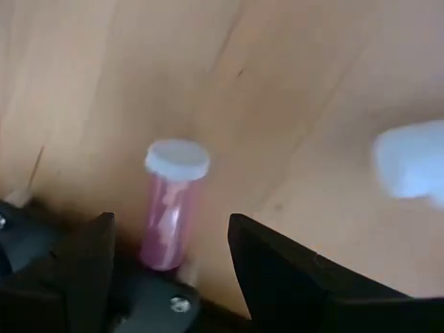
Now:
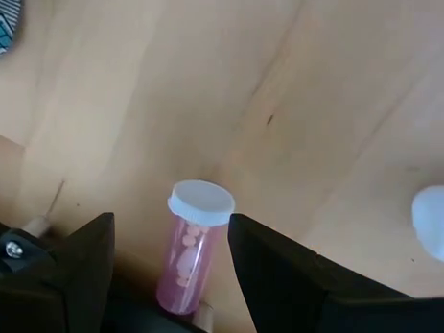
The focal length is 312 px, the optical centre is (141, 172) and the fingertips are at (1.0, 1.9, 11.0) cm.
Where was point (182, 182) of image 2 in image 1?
[157, 142]
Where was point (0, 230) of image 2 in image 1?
out of view
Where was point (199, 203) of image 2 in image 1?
[176, 161]
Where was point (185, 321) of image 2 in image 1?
[170, 279]
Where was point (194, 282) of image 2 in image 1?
[176, 238]
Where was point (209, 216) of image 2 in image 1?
[186, 172]
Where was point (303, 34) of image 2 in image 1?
out of view
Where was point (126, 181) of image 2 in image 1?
[103, 145]
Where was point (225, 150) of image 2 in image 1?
[197, 106]
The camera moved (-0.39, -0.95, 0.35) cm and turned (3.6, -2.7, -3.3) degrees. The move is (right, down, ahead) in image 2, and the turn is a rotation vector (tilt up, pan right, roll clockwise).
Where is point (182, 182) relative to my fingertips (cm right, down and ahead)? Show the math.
Same point in image 1: (157, 142)
Lens distortion: small
Without the rotation = (157, 142) rotated by (-3.6, 2.7, 3.3) degrees = (173, 163)
Shift in y = 163 - 182 = -19 px
Pixels from centre = 163 - 172 = -9 px
Depth = (focal length * move down - pixels from centre * move ahead) / shift = (312 * (-0.95) - (-9) * 0.35) / (-19) = (-296.4 - (-3.15)) / (-19) = -293.25 / (-19) = 15.4 cm
Right of the camera = (x - centre x) * depth / focal length = (182 - 141) * 15.4 / 312 = 2.0 cm
Down from the camera = (y - centre y) * depth / focal length = (182 - 172) * 15.4 / 312 = 0.5 cm
Offset = (right, down, depth) - fingertips = (2.0, 0.5, 15.4) - (1.0, 1.9, 11.0) = (1.0, -1.4, 4.4) cm
Between the fingers? no
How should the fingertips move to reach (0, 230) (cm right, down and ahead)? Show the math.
Same point in image 1: out of view, so can't triangulate
Depth ≈ 18.9 cm
Right of the camera = (x - centre x) * depth / focal length = (0 - 141) * 18.9 / 312 = -8.5 cm
Down from the camera = (y - centre y) * depth / focal length = (230 - 172) * 18.9 / 312 = 3.5 cm
Offset = (right, down, depth) - fingertips = (-8.5, 3.5, 18.9) - (1.0, 1.9, 11.0) = (-9.5, 1.6, 7.9) cm
Between the fingers? no
